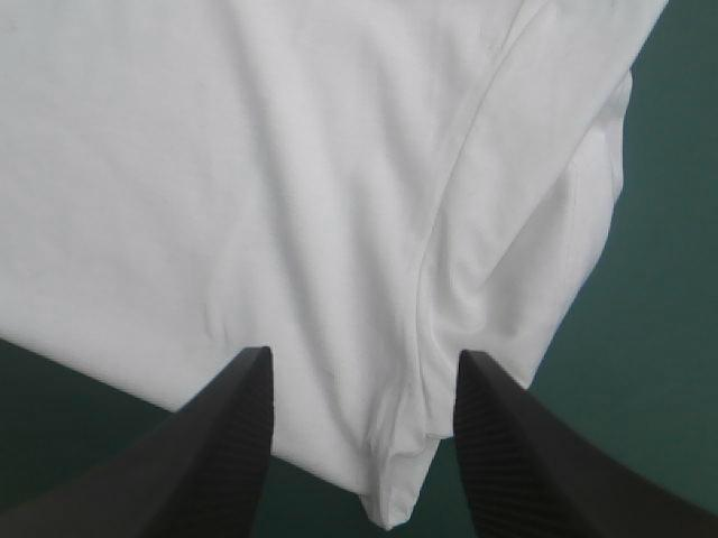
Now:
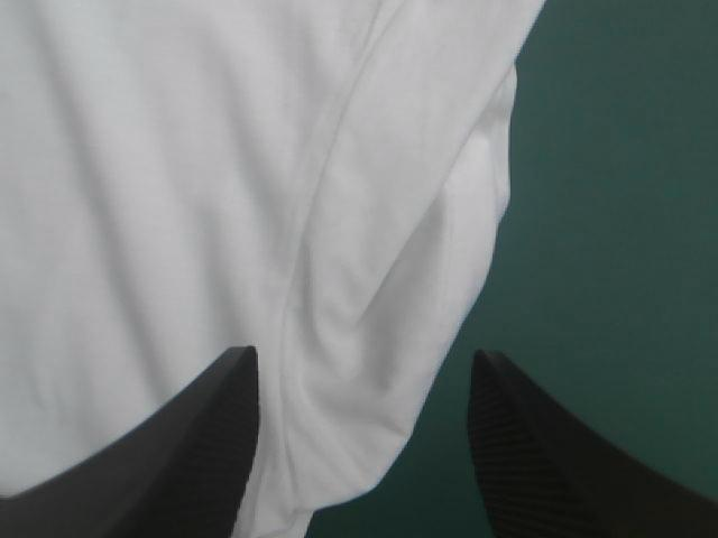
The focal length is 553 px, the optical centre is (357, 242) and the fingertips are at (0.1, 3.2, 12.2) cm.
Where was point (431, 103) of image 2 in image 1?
[559, 96]
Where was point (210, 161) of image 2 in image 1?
[363, 142]
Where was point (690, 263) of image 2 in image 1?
out of view
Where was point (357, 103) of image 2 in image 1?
[493, 95]
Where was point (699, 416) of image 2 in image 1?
out of view
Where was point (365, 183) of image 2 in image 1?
[498, 159]
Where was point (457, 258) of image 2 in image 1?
[578, 228]
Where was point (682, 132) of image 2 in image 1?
out of view
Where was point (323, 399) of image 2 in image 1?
[452, 344]
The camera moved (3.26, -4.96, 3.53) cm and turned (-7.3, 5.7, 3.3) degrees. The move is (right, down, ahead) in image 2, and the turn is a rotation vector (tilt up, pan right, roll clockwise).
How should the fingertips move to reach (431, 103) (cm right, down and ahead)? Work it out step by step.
Match in image 1: (559, 96)
Lens distortion: small
With the camera's turn undone = (559, 96) rotated by (7.3, -5.7, -3.3) degrees = (495, 13)
Disparity in y = 13 - 103 = -90 px
Pixels from centre = 13 - 242 = -229 px
Depth = (focal length × move down - pixels from centre × move ahead) / disparity = (553 × (-4.96) - (-229) × 3.53) / (-90) = (-2742.88 - (-808.37)) / (-90) = -1934.51 / (-90) = 21.5 cm
Right of the camera = (x - centre x) × depth / focal length = (431 - 357) × 21.5 / 553 = 2.9 cm
Down from the camera = (y - centre y) × depth / focal length = (103 - 242) × 21.5 / 553 = -5.4 cm
From the fingertips = (right, down, depth) - fingertips = (2.9, -5.4, 21.5) - (0.1, 3.2, 12.2) = (2.8, -8.6, 9.3) cm
Between the fingers? no
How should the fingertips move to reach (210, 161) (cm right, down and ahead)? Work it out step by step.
Match in image 1: (363, 142)
Lens distortion: small
With the camera's turn undone = (363, 142) rotated by (7.3, -5.7, -3.3) degrees = (299, 68)
Disparity in y = 68 - 161 = -93 px
Pixels from centre = 68 - 242 = -174 px
Depth = (focal length × move down - pixels from centre × move ahead) / disparity = (553 × (-4.96) - (-174) × 3.53) / (-93) = (-2742.88 - (-614.22)) / (-93) = -2128.66 / (-93) = 22.9 cm
Right of the camera = (x - centre x) × depth / focal length = (210 - 357) × 22.9 / 553 = -6.1 cm
Down from the camera = (y - centre y) × depth / focal length = (161 - 242) × 22.9 / 553 = -3.4 cm
From the fingertips = (right, down, depth) - fingertips = (-6.1, -3.4, 22.9) - (0.1, 3.2, 12.2) = (-6.2, -6.6, 10.7) cm
Between the fingers? no
